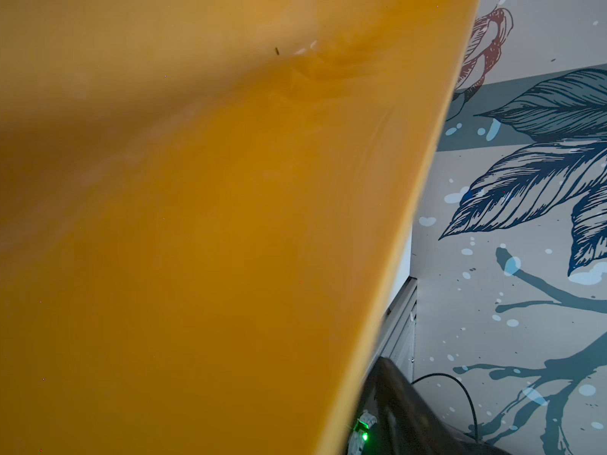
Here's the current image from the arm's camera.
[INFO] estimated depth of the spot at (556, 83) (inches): 13.1
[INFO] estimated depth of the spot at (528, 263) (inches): 15.0
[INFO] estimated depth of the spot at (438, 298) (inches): 18.6
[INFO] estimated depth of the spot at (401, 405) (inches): 2.8
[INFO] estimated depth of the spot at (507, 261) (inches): 15.6
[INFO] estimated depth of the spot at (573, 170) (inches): 13.2
